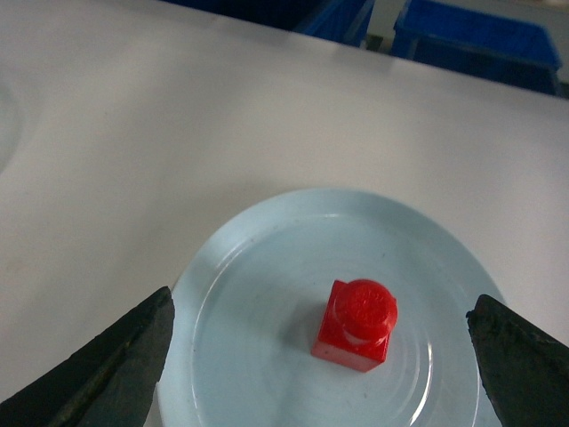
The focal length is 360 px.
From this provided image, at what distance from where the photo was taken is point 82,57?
33.2cm

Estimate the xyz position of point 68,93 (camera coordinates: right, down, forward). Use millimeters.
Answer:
(-192, -110, 304)

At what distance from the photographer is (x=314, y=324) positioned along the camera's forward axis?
0.664ft

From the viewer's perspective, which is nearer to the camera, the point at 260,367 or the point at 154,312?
the point at 154,312

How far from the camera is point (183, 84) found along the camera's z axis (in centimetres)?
31.6

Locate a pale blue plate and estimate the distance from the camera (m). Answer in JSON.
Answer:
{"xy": [258, 294], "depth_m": 0.210}

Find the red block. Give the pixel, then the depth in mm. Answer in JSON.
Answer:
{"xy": [357, 322], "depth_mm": 150}

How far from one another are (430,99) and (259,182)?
17.9 cm

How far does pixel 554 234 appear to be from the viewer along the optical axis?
24.6 cm

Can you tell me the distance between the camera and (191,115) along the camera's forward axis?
295 millimetres

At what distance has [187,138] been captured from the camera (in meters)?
0.281

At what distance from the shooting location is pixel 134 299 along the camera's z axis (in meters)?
0.210

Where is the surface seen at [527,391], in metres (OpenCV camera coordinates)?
(0.053, 0.038, 0.079)

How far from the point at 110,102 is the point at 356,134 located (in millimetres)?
209

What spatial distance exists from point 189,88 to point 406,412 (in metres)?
0.292

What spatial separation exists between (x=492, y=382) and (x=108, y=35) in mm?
417

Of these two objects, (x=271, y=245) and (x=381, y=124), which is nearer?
(x=271, y=245)

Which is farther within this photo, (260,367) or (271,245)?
(271,245)

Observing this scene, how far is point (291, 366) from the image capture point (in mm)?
190
